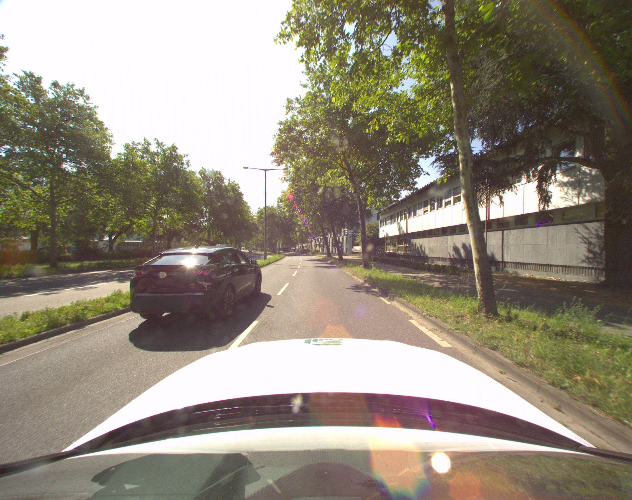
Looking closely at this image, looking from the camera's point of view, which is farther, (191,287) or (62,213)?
(62,213)

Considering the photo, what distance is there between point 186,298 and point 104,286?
942 centimetres

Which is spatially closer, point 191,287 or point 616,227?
point 191,287

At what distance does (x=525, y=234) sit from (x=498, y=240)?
7.16 ft

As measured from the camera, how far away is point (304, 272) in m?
16.2

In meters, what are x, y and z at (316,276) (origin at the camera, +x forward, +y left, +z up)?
(14.05, 0.23, -1.62)

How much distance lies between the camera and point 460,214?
2104 centimetres

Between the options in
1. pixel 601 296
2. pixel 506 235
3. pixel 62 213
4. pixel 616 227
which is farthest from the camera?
pixel 62 213

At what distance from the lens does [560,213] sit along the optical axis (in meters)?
13.1

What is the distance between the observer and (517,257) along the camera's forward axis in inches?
619

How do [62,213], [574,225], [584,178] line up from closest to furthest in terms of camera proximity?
[584,178] → [574,225] → [62,213]

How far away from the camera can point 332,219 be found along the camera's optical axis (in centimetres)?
2596

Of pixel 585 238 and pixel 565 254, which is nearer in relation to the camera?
pixel 585 238

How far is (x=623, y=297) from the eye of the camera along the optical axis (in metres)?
7.47

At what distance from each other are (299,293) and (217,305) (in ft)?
13.0

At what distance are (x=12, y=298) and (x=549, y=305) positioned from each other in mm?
16423

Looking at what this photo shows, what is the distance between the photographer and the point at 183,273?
13.4 ft

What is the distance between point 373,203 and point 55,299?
18.1 metres

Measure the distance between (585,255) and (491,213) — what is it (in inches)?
248

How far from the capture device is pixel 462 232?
850 inches

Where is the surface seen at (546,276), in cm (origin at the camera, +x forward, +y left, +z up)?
(1374, -1315, -163)

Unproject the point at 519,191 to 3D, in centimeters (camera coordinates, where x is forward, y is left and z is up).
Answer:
(1513, -1272, 361)

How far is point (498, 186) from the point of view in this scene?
11.1m
